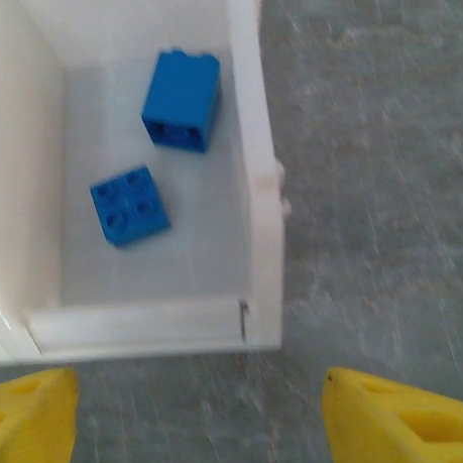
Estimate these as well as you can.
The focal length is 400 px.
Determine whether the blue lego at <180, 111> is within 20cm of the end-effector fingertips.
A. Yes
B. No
A. Yes
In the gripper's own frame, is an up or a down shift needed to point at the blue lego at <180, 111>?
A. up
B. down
A. up
